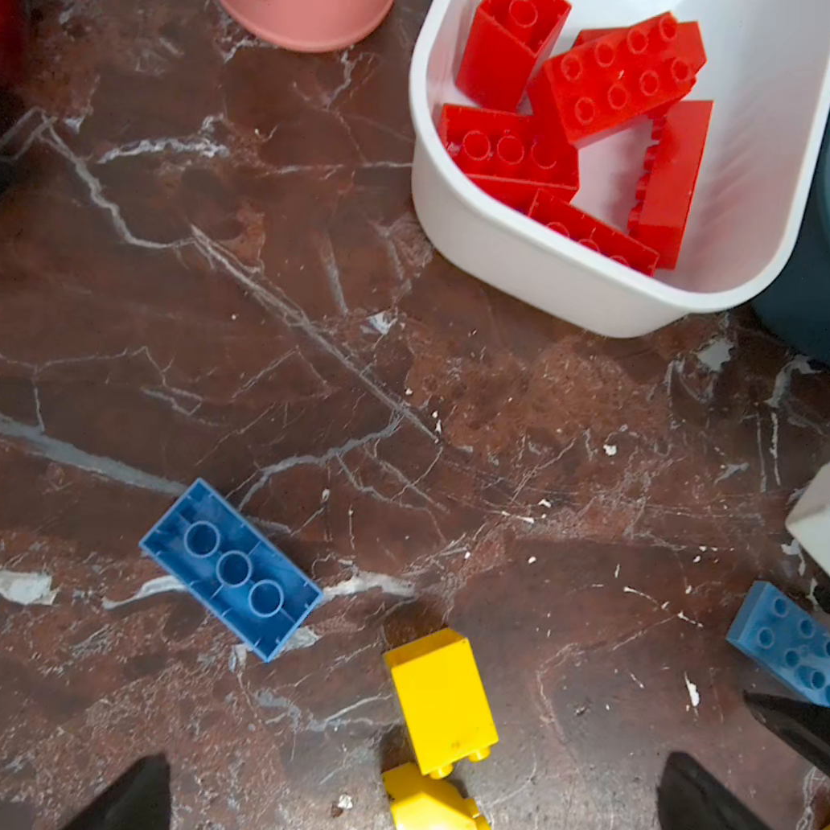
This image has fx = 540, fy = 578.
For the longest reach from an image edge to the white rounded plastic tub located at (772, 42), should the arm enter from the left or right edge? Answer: left
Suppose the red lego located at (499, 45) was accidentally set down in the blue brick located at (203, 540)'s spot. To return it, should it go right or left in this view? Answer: right
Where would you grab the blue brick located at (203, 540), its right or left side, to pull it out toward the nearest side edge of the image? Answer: left
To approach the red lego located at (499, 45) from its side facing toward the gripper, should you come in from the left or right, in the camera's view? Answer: left
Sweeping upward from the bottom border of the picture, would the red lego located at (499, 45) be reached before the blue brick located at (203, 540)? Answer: no
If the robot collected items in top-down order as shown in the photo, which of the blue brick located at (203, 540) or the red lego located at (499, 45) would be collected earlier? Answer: the red lego
